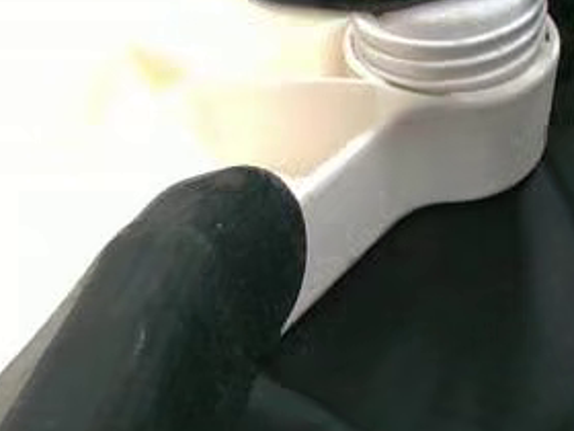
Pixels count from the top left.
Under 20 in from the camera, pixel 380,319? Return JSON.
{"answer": true}
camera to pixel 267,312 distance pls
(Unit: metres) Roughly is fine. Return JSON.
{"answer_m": 0.09}
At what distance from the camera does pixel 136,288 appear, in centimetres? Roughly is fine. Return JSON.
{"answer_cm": 7}
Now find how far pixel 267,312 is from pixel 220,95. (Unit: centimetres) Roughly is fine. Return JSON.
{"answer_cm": 11}
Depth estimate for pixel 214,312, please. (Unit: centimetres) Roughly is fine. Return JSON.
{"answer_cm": 8}
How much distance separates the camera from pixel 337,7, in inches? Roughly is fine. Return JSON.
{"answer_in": 6}
